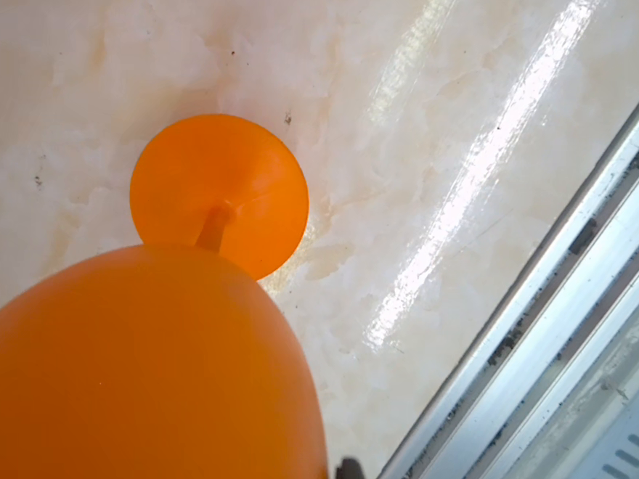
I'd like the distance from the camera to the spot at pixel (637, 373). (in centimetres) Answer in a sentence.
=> The estimated depth of the spot at pixel (637, 373) from the camera is 26.4 cm.
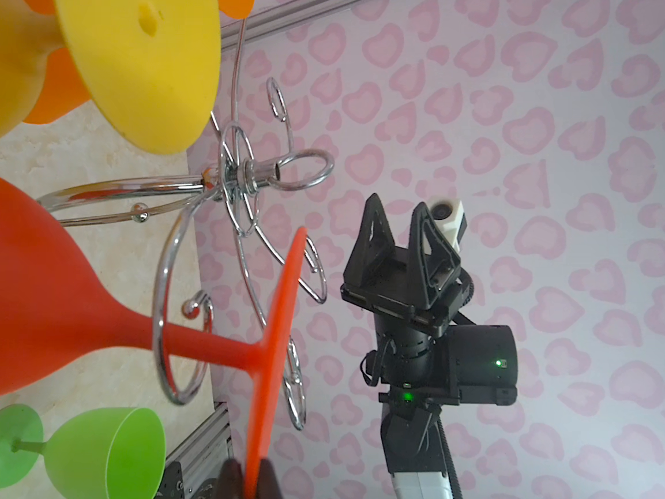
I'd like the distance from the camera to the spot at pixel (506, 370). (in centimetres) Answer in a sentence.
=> The estimated depth of the spot at pixel (506, 370) from the camera is 40.9 cm.
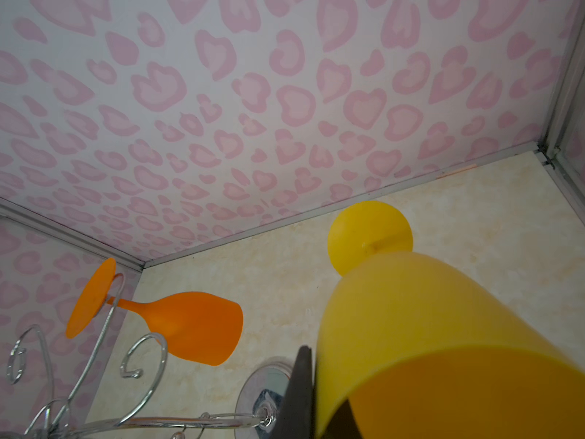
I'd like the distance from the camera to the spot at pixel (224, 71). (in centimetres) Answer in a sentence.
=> The estimated depth of the spot at pixel (224, 71) from the camera is 40.1 cm.
